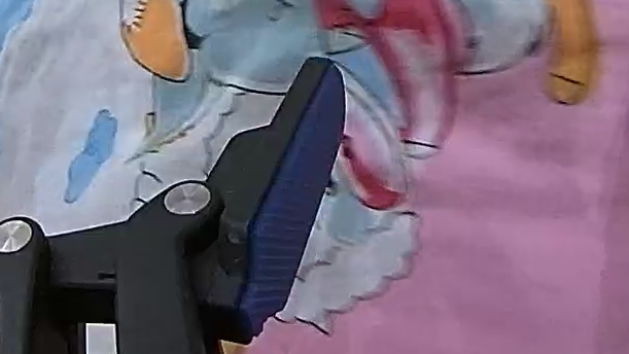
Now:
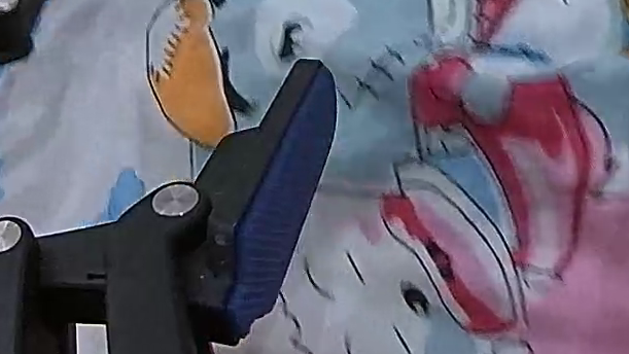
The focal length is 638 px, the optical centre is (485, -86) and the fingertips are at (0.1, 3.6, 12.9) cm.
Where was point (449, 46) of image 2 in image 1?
out of view
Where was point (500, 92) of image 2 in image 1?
out of view
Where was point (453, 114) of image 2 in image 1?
[346, 16]
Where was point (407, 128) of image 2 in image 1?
[313, 33]
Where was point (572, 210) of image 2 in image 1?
[446, 87]
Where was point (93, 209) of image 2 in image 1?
[73, 151]
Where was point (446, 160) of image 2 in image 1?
[344, 56]
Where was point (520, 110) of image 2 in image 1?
[395, 4]
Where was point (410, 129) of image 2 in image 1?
[316, 33]
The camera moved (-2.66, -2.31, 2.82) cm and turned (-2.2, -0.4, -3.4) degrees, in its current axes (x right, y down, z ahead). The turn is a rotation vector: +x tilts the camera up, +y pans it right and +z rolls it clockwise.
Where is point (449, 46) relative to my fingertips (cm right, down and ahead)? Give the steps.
Match in image 1: out of view, so can't triangulate
Estimated depth: about 13.6 cm
Right of the camera = (x - centre x) * depth / focal length = (449 - 485) * 13.6 / 638 = -0.8 cm
Down from the camera = (y - centre y) * depth / focal length = (46 - (-86)) * 13.6 / 638 = 2.8 cm
From the fingertips = (right, down, depth) - fingertips = (-0.8, 2.8, 13.6) - (0.1, 3.6, 12.9) = (-0.9, -0.8, 0.7) cm
Between the fingers? maybe
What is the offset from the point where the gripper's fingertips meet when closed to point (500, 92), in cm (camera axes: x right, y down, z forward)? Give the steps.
Match in image 1: out of view, so can't triangulate
Estimated depth: about 12.0 cm
Right of the camera = (x - centre x) * depth / focal length = (500 - 485) * 12.0 / 638 = 0.3 cm
Down from the camera = (y - centre y) * depth / focal length = (92 - (-86)) * 12.0 / 638 = 3.3 cm
From the fingertips = (right, down, depth) - fingertips = (0.3, 3.3, 12.0) - (0.1, 3.6, 12.9) = (0.2, -0.3, -0.9) cm
Between the fingers? yes
